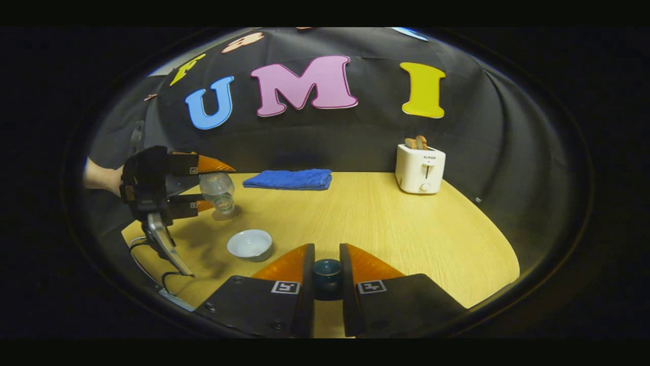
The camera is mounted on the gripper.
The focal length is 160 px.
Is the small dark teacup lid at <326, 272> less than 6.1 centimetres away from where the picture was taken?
no
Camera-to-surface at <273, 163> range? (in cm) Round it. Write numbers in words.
sixty-three centimetres
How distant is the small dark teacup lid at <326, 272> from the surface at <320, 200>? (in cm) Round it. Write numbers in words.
thirty-three centimetres
